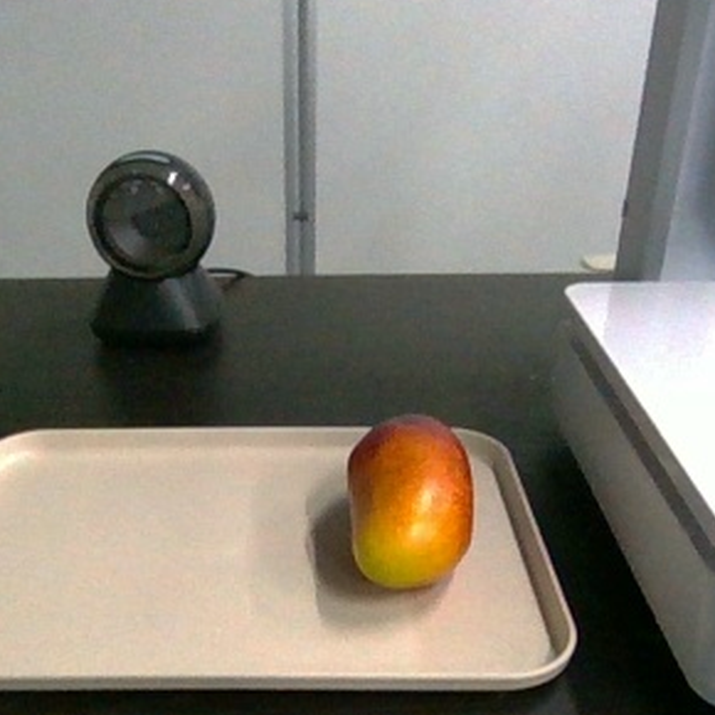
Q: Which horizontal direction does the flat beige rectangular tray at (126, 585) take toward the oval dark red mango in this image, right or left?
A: right
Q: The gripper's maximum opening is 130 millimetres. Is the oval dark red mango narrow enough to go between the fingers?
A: yes
